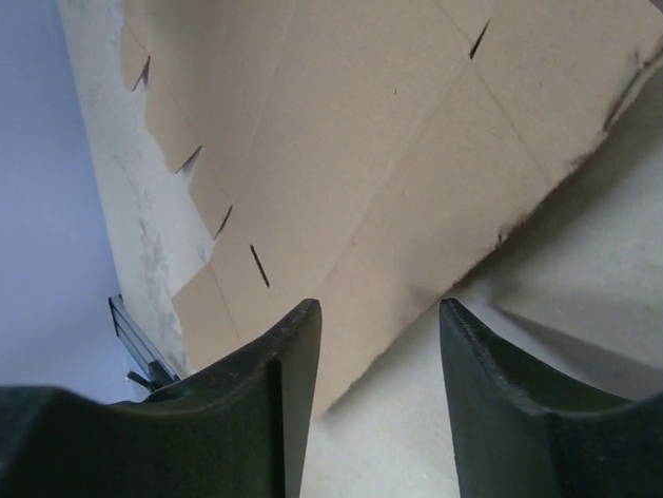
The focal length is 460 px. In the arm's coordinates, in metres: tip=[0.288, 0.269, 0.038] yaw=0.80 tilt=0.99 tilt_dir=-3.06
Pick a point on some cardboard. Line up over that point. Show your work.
Cardboard: pixel (389, 118)
Where the gripper would land: (438, 286)
Gap right in the picture ≈ -0.026 m
Gap up in the picture ≈ 0.058 m
Picture right, in the arm's axes = (cos(yaw), sin(yaw)) = (cos(0.80), sin(0.80)) = (0.697, 0.717)
Picture up, in the arm's axes = (-sin(yaw), cos(yaw)) = (-0.717, 0.697)
Move = gap right × picture right + gap up × picture up = -0.026 × (0.697, 0.717) + 0.058 × (-0.717, 0.697) = (-0.060, 0.022) m
Target = tip + move = (0.288, 0.269) + (-0.060, 0.022) = (0.228, 0.291) m
Distance to move = √((-0.060)² + 0.022²) = 0.064 m
Lined up already (within 0.02 m)? 0.064 ≥ 0.02, so no
